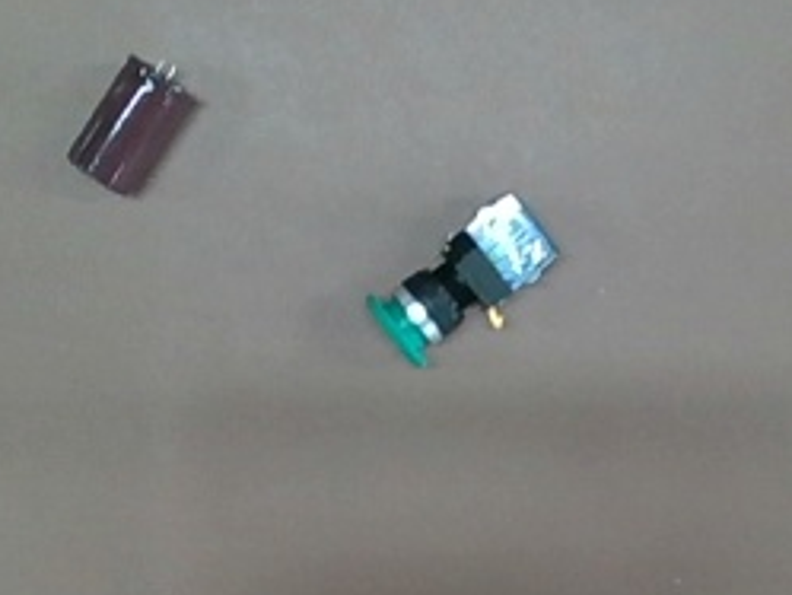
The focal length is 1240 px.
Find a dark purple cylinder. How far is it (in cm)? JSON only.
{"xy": [147, 103], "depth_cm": 50.1}
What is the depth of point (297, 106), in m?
0.522
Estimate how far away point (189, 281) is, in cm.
53.6
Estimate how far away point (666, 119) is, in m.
0.522
